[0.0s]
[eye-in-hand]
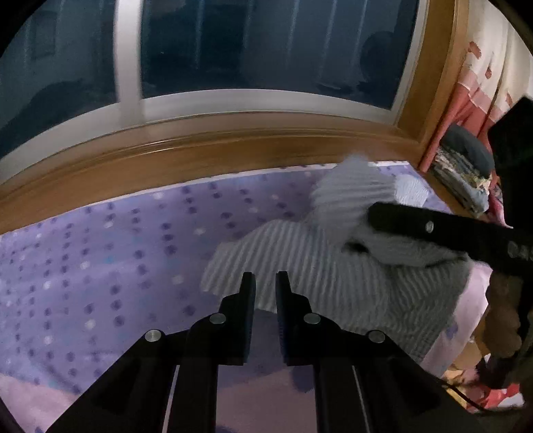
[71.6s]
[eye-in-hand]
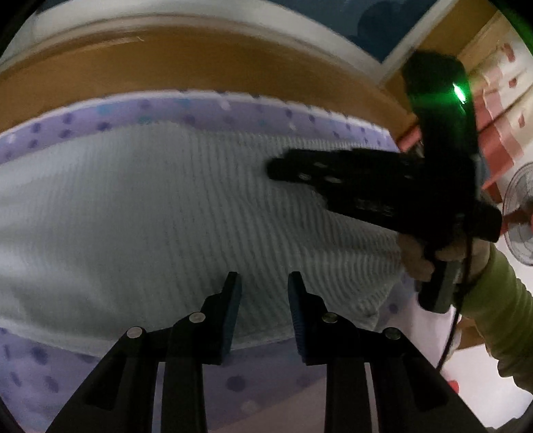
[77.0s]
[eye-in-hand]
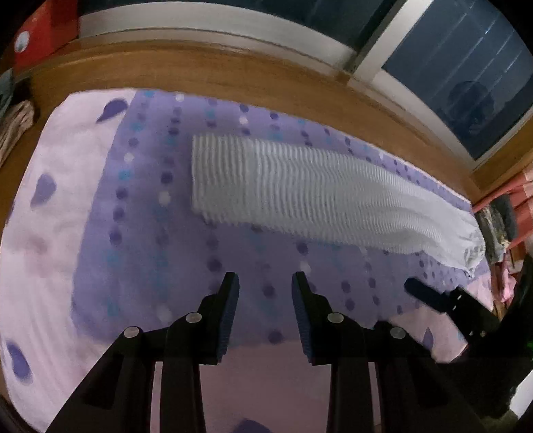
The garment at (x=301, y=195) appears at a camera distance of twenty-three centimetres.
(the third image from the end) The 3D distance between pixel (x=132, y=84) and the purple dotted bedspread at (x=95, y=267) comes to thirty-one centimetres.
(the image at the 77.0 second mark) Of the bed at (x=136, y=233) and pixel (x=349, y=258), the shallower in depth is the bed at (x=136, y=233).
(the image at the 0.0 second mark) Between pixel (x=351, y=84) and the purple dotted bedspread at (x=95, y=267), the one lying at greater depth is pixel (x=351, y=84).
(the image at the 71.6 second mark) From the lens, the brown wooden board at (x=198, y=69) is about seventeen centimetres away.
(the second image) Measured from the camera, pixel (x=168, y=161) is fifteen centimetres away.
